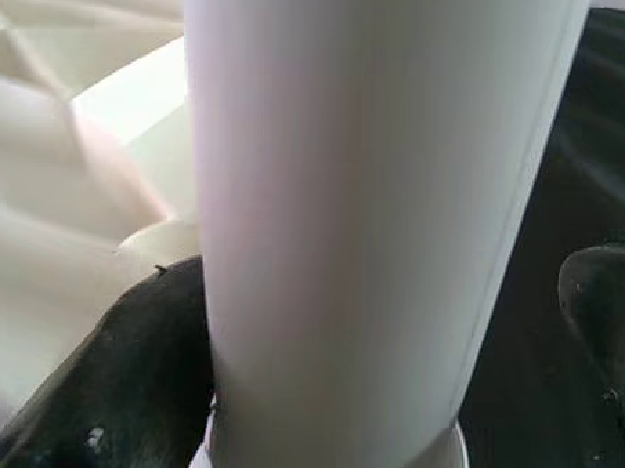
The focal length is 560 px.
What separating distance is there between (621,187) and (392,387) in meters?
0.285

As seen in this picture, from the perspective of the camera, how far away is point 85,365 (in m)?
0.066

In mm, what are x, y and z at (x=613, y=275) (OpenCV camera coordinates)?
(45, 6, 80)

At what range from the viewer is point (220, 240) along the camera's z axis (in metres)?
0.062

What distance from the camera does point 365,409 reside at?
6.3 cm

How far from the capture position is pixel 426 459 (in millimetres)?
74

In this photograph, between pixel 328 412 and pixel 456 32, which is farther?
pixel 328 412

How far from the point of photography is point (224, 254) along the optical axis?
0.062 m

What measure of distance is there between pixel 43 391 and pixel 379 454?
0.039m

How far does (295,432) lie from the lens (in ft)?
0.221

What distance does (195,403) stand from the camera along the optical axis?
0.240 ft

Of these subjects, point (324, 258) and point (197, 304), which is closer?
point (324, 258)

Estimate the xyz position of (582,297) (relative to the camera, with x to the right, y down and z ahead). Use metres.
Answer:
(0.043, 0.010, 0.086)

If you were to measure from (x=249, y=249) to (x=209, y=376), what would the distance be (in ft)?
0.083

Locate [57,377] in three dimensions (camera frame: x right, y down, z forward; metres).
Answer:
(-0.028, 0.016, 0.065)

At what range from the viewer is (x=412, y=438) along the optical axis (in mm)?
69

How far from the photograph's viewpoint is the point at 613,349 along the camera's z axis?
7.8 centimetres

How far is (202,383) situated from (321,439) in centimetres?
1.8

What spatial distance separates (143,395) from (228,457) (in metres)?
0.020

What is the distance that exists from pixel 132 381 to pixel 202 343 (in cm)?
1.1
